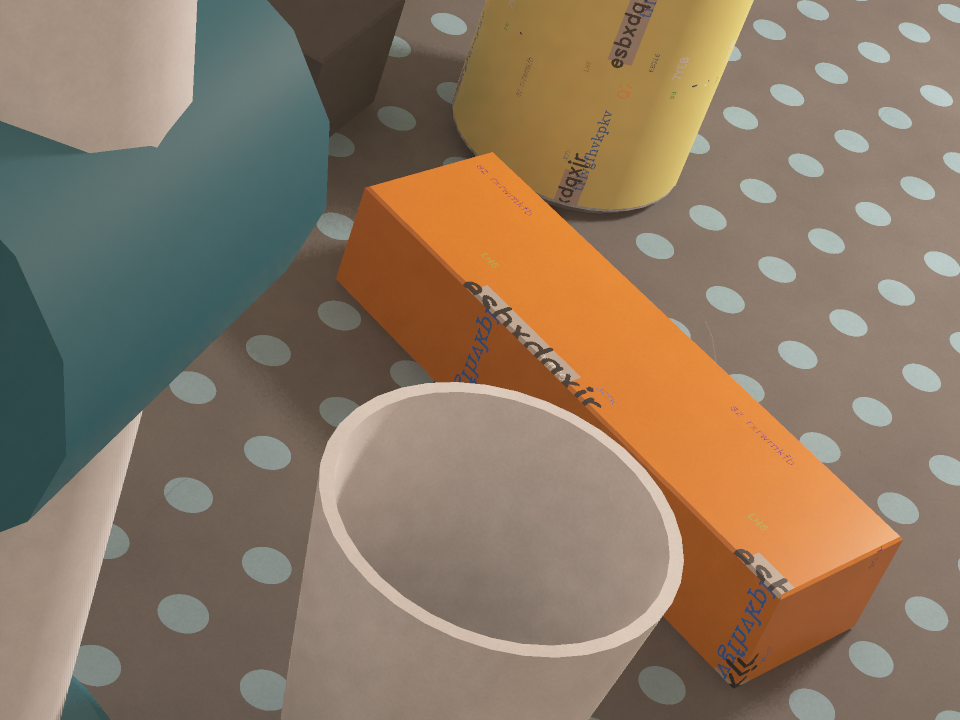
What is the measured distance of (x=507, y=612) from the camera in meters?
0.538

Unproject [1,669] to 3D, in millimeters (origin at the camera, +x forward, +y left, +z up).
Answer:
(412, 81, -52)

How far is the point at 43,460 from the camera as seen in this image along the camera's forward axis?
345 mm

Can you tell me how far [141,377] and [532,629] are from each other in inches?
7.72

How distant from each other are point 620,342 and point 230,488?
109mm

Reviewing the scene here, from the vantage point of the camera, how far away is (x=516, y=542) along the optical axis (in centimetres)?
53.0

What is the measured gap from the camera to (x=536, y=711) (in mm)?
474

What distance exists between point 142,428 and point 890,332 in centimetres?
24.2

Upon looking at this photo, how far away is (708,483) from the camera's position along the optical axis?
599mm

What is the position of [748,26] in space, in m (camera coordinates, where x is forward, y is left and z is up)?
(0.843, -0.093, 0.116)

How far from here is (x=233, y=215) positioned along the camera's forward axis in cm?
37.0

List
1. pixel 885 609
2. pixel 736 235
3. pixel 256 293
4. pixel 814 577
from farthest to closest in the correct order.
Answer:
pixel 736 235 > pixel 885 609 > pixel 814 577 > pixel 256 293

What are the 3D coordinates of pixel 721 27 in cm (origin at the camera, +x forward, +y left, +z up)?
(69.5, -6.9, 9.5)

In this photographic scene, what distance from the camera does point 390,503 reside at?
0.520 m

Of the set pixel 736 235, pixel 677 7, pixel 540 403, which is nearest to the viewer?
pixel 540 403

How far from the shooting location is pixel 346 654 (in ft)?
1.567

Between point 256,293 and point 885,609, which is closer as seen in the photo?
point 256,293

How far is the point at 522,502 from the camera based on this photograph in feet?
1.722

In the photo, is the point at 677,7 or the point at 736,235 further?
the point at 736,235

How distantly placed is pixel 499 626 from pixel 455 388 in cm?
6.2

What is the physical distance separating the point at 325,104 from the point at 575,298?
0.359 ft

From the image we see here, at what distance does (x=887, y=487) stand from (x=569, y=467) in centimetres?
18.3
